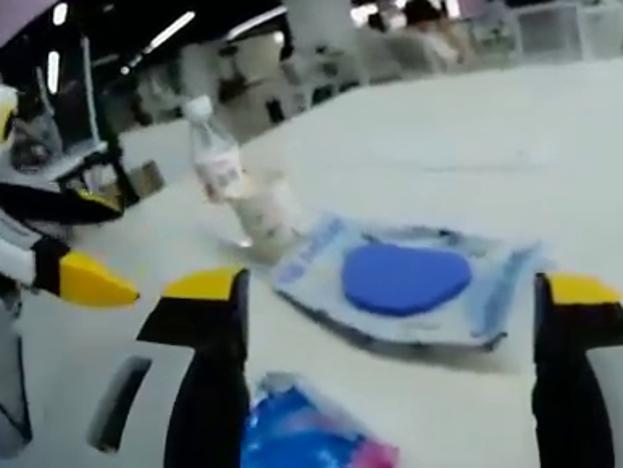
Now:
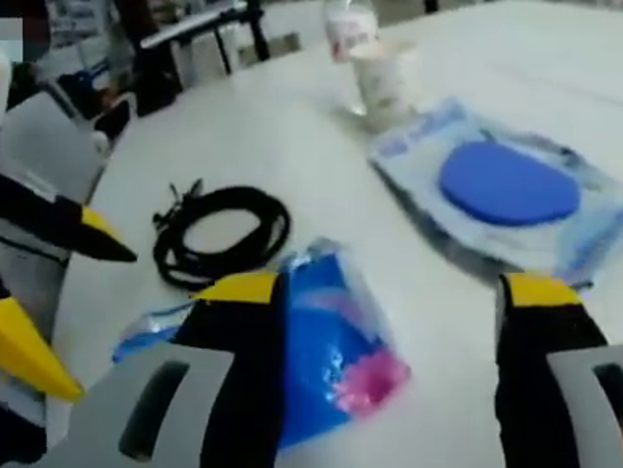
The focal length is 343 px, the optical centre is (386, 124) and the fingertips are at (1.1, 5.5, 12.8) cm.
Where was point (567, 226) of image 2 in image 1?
[468, 294]
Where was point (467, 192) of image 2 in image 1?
[372, 295]
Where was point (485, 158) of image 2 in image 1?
[375, 260]
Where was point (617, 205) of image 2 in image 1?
[503, 261]
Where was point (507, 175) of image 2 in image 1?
[400, 268]
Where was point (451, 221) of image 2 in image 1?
[369, 324]
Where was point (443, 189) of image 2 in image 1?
[350, 299]
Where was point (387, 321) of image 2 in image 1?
[359, 419]
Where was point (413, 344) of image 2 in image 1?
[388, 430]
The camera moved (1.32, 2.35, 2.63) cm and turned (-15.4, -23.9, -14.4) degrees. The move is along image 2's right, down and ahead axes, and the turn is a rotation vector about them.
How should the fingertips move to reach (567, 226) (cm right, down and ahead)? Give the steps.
In image 1: (468, 294)
Lens distortion: too large to triangulate
Depth ≈ 17.5 cm
Right of the camera ≈ 10.6 cm
Down from the camera ≈ 6.0 cm
Offset = (right, down, depth) - fingertips = (10.6, 6.0, 17.5) - (1.1, 5.5, 12.8) = (9.5, 0.5, 4.7) cm
Is that point where the fingertips would close? no
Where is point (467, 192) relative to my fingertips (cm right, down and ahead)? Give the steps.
In image 1: (372, 295)
Lens distortion: too large to triangulate
Depth ≈ 21.4 cm
Right of the camera ≈ 5.2 cm
Down from the camera ≈ 4.4 cm
Offset = (right, down, depth) - fingertips = (5.2, 4.4, 21.4) - (1.1, 5.5, 12.8) = (4.1, -1.1, 8.6) cm
Is that point where the fingertips would close? no
